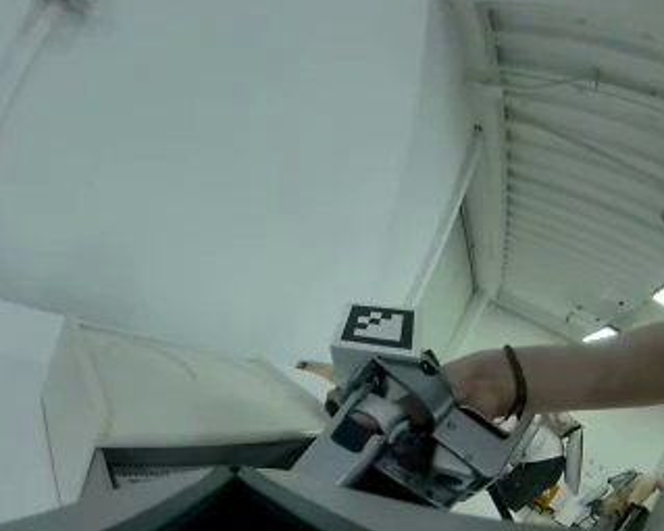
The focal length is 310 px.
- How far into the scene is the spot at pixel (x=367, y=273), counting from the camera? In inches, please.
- Approximately 53.1 in.
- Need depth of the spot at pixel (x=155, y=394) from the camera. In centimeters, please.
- Approximately 17.8 cm.
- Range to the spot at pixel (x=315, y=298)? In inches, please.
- Approximately 42.5 in.
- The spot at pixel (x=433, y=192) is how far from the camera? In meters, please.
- Approximately 1.722 m.
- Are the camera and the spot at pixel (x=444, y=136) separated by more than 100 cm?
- Yep.
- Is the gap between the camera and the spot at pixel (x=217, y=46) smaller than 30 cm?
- Nope.
